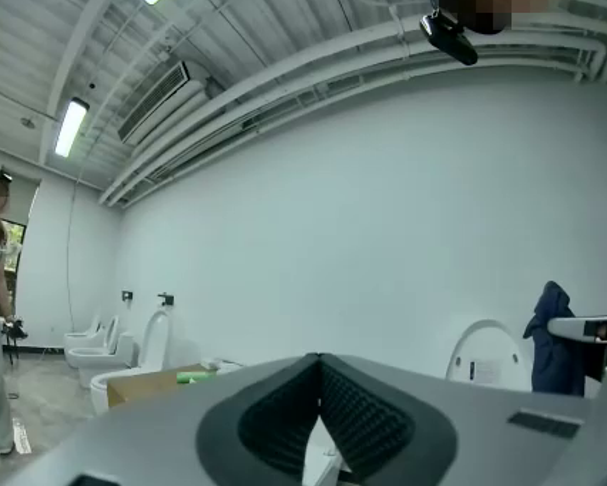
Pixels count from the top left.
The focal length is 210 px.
Pick the nearer of the spot at (408, 275) and the spot at (299, 225). Reply in plain English.
=> It looks like the spot at (408, 275) is nearer.
closer one? the spot at (411, 147) / the spot at (180, 358)
Reply in plain English.
=> The spot at (411, 147) is nearer.
Could you work out the distance between the spot at (241, 121) and the spot at (408, 275)? Reply in plain English.
=> roughly 1.74 metres
Depth reading at the spot at (241, 121)? Reply in plain English.
=> Somewhere near 1.69 metres.
From the camera's point of view, is the spot at (458, 292) more than 0.5 metres away?
=> yes
what depth is the spot at (133, 297) at
Reply in plain English.
=> About 2.31 metres from the camera.
